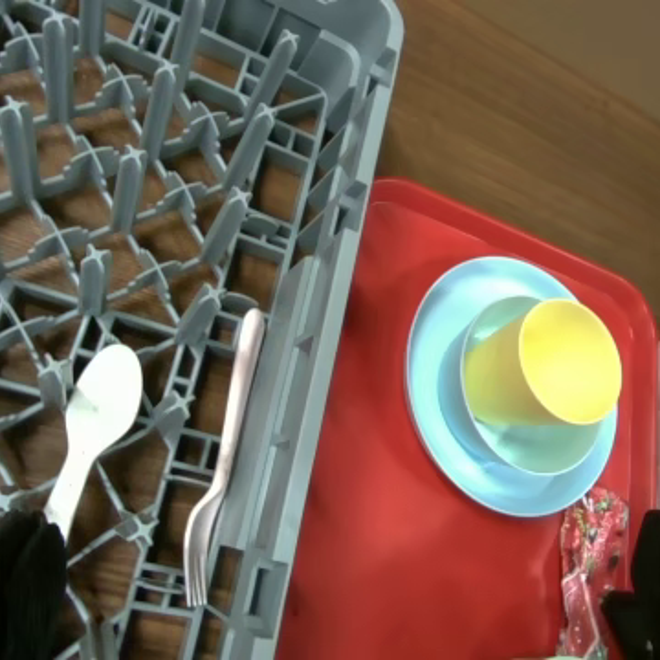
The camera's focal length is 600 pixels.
The fingertips would draw even with the white spoon after a forward move of 16.4cm.
Distance from the claw tips to the red wrapper is estimated at 40.1cm.
The side-to-side move that centers the gripper on the white spoon is 12.2cm left.
The range from the camera to the yellow cup is 34.8cm.
With respect to the gripper tips, the lateral displacement of the yellow cup is 12.9cm right.
